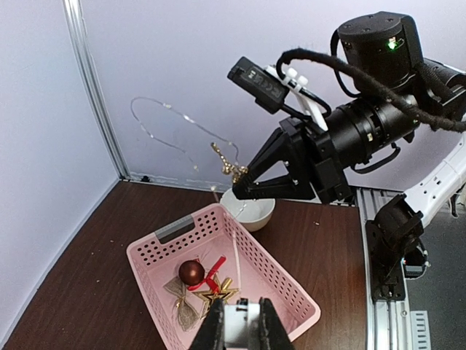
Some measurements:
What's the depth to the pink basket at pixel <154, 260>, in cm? About 45.8cm
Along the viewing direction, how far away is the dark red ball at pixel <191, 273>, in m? About 0.415m
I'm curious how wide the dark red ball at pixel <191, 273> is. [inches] About 1.8in
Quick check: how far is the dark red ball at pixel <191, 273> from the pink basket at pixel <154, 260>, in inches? About 3.8in
